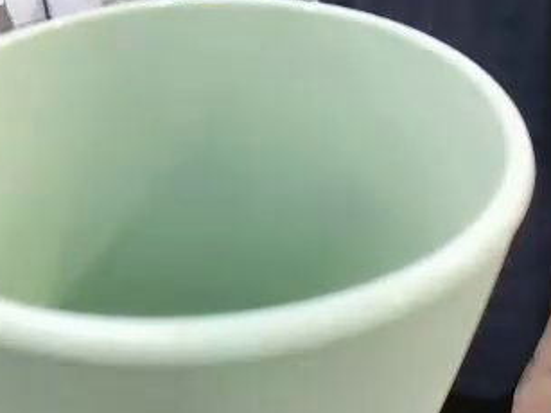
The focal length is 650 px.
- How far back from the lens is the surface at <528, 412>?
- Approximately 670 millimeters
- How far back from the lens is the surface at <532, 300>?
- Approximately 642 millimeters
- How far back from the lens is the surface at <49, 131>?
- Approximately 102 millimeters
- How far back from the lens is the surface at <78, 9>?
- Approximately 3967 millimeters
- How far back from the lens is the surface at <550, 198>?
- Approximately 597 millimeters
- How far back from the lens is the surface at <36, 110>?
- Approximately 99 millimeters
